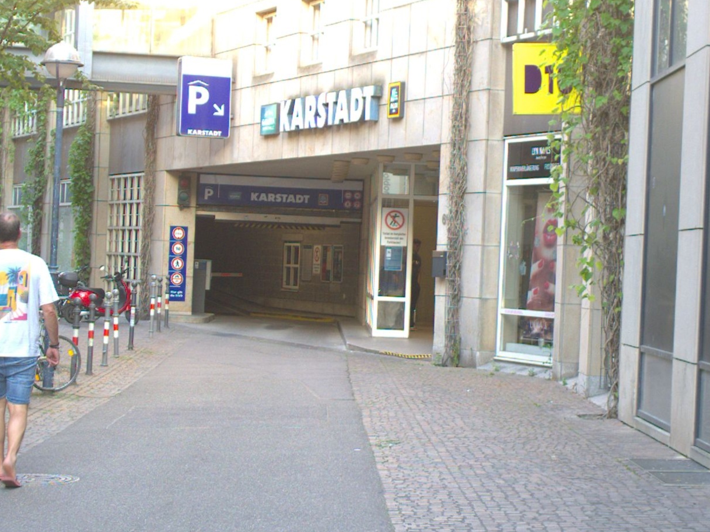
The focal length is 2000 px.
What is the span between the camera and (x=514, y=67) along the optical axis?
93.4 ft

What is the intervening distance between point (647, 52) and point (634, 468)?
5.75m

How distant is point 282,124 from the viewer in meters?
36.9

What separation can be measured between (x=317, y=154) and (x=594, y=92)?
16051 millimetres

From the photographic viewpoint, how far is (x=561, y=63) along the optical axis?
22.9m

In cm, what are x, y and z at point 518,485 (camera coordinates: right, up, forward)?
(110, -147, 1353)

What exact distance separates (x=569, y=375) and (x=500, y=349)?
245 cm

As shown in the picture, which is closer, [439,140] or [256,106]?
[439,140]

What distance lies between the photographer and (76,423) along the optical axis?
18.8 meters

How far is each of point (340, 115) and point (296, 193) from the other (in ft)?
30.4

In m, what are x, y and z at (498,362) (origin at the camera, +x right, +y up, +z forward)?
(2.03, -1.35, 28.46)

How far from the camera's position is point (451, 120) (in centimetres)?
3010

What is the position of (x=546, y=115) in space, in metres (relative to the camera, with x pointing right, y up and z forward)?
(2.18, 1.71, 22.90)

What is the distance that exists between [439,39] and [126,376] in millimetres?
8010

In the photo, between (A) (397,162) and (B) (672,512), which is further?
(A) (397,162)

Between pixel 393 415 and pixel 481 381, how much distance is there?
5751 millimetres

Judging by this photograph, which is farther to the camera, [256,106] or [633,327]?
[256,106]

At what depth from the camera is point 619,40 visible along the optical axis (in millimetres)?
19650

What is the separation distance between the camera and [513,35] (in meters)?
28.5

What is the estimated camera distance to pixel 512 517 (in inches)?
467

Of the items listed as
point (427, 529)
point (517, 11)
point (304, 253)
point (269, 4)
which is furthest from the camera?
point (304, 253)

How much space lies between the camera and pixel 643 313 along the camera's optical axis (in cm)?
1874

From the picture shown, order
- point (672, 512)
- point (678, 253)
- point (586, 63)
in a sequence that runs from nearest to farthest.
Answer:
point (672, 512) → point (678, 253) → point (586, 63)
